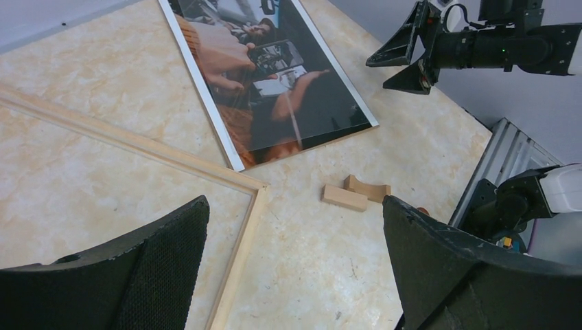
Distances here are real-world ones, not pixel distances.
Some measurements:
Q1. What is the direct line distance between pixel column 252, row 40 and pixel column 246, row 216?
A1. Approx. 35.8 centimetres

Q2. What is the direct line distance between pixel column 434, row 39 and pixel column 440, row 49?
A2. Approx. 1.8 centimetres

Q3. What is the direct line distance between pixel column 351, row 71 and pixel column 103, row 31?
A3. Approx. 46.8 centimetres

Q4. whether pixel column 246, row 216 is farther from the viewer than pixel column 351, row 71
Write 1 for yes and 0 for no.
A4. 0

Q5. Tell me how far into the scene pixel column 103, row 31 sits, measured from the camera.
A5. Approx. 50.5 centimetres

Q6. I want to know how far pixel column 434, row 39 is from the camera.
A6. Approx. 46.4 centimetres

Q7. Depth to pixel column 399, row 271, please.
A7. Approx. 12.4 centimetres

